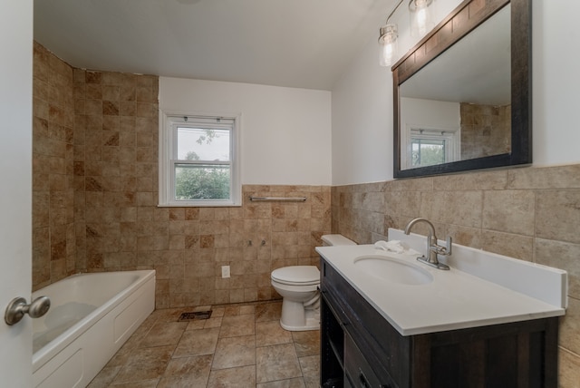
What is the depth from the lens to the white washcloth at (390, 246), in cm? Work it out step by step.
Opposite edges: (374, 243), (406, 248)
Real size across the view: about 18.7 cm
Size in pixels = sqrt((406 - 374)^2 + (248 - 243)^2) = 32 px
Focal length: about 210 px
Depth = focal length * real size / size in pixels = 210 * 18.7 / 32 = 122.7 cm
